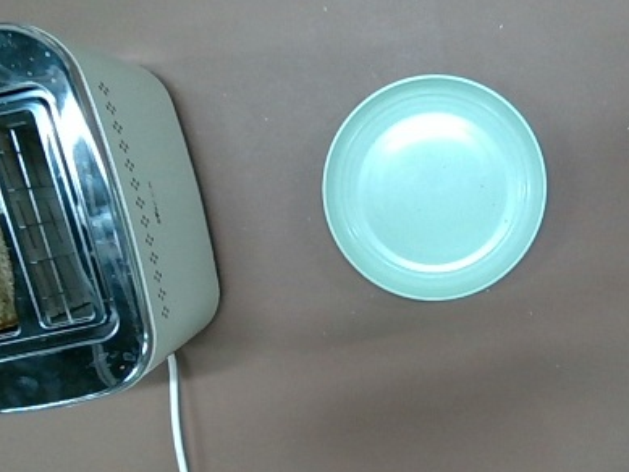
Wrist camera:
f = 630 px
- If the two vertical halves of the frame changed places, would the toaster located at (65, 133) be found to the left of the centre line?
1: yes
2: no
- 2
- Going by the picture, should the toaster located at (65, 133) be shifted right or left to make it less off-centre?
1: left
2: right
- 2
